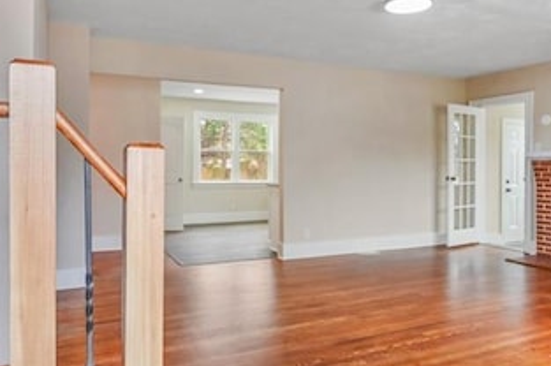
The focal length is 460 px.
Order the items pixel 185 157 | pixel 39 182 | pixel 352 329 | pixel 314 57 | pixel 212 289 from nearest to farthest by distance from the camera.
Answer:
1. pixel 39 182
2. pixel 352 329
3. pixel 212 289
4. pixel 314 57
5. pixel 185 157

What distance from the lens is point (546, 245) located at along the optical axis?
530 centimetres

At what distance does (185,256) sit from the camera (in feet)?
17.8

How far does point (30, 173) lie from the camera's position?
1.08m

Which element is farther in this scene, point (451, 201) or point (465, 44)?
point (451, 201)

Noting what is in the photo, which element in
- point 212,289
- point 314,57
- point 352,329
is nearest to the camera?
point 352,329

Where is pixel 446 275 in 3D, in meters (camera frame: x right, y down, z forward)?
(1.66, 0.88, 4.51)

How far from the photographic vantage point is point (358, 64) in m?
5.39

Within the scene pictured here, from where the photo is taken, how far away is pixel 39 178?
1.09 meters

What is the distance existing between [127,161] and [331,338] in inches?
83.3

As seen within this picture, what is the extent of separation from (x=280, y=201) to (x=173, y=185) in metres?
2.91

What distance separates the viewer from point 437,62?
5.28m

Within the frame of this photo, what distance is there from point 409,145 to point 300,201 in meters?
1.78

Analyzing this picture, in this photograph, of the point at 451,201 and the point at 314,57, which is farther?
the point at 451,201

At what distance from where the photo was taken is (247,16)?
3.70 m

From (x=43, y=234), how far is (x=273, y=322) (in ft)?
7.50

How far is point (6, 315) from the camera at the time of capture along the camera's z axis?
2052mm

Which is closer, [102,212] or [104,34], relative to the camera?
[104,34]

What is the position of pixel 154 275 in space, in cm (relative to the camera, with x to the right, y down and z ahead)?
(-32, 24, 122)

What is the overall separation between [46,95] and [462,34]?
13.0 feet

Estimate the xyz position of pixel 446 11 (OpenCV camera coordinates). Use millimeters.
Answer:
(1346, -1361, 3493)

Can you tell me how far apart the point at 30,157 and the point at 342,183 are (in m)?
4.76

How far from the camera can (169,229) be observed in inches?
287
